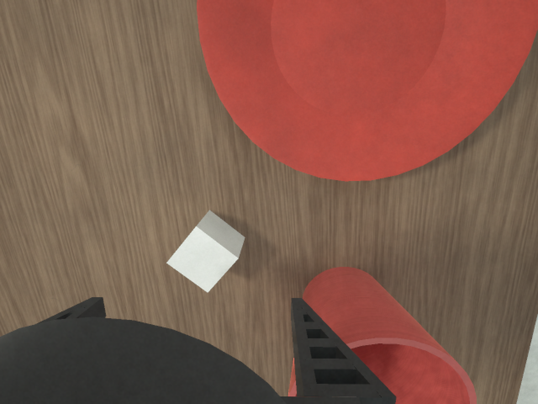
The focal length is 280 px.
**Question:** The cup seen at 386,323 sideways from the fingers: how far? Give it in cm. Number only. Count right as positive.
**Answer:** 8.3

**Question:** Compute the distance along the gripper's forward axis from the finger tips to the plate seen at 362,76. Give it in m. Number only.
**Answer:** 0.076

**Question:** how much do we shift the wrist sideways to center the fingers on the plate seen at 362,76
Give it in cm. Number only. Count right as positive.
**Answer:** 8.3

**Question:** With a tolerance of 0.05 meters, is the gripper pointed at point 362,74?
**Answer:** No

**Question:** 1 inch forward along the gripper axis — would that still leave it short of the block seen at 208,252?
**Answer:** Yes

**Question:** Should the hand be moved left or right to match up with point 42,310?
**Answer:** left

